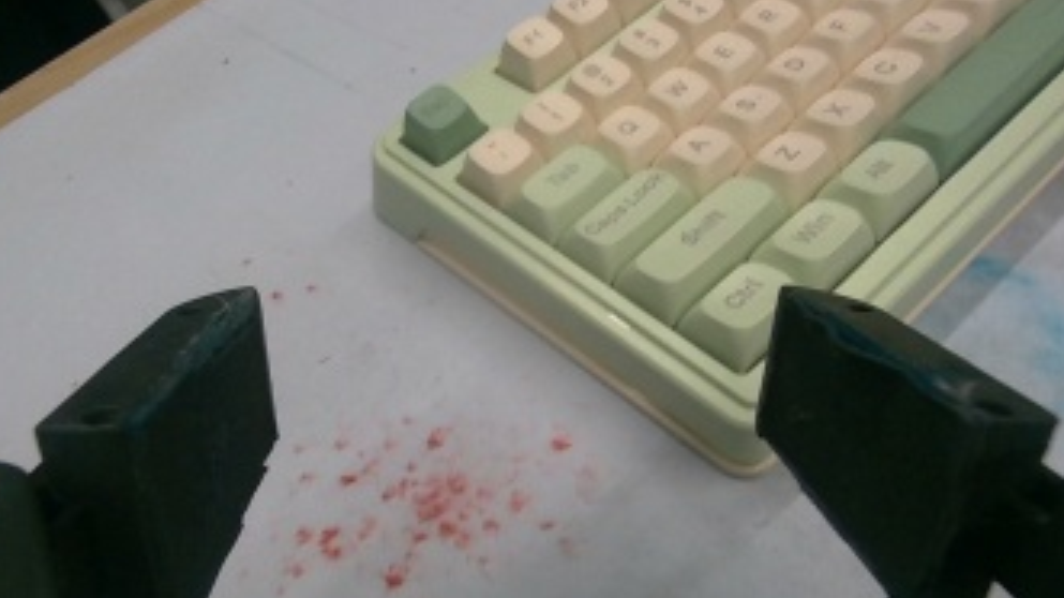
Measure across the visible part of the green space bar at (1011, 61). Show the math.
Physical span ≈ 1.7 cm
Edge pixels: (991, 39), (1037, 89)
Span in pixels = √((1037 − 991)² + (89 − 39)²) = 68 px
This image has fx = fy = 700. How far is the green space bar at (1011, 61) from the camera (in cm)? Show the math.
Depth = focal length × physical span ÷ span in pixels = 700 × 1.7 ÷ 68 = 17.5 cm
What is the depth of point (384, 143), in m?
0.206
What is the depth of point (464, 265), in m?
0.203
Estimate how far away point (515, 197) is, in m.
0.177
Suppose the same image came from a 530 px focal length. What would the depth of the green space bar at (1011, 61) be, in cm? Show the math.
Depth = focal length × physical span ÷ span in pixels = 530 × 1.7 ÷ 68 = 13.2 cm
